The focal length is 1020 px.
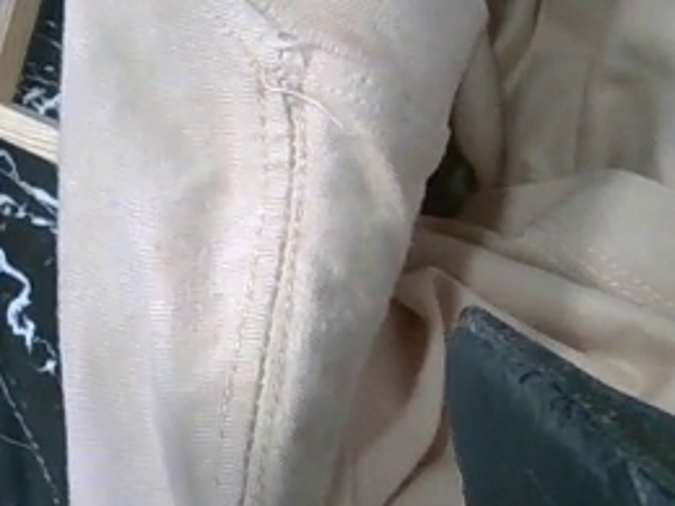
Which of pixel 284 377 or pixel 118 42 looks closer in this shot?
pixel 284 377

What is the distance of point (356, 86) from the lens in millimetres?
156

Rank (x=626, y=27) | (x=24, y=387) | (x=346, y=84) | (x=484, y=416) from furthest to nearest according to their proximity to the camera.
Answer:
1. (x=24, y=387)
2. (x=626, y=27)
3. (x=346, y=84)
4. (x=484, y=416)

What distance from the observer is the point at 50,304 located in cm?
37.9

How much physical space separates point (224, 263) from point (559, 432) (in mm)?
69

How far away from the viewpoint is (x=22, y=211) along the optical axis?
398 millimetres

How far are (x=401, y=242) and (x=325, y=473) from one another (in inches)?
1.48

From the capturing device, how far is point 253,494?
15.4 cm

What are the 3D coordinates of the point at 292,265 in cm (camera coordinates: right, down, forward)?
(-0.7, 0.2, 15.4)

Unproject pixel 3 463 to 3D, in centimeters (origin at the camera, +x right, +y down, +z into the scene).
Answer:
(-12.9, 8.2, 38.7)

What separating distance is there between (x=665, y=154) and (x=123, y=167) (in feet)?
0.330

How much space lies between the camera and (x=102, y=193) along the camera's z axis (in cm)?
17.9

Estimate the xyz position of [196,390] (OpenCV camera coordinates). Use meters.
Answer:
(-0.022, 0.021, 0.160)

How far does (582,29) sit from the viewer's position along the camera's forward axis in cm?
24.9

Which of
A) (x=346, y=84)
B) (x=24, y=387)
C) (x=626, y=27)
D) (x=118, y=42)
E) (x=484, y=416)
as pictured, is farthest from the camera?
(x=24, y=387)

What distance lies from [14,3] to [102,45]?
0.235 metres

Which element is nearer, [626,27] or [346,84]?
[346,84]

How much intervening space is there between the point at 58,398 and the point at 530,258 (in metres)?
0.218

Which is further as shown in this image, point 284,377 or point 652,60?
point 652,60

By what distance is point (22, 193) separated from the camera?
40.0cm

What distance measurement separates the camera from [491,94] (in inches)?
9.53

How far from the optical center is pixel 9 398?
38.9 centimetres

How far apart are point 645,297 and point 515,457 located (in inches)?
3.31
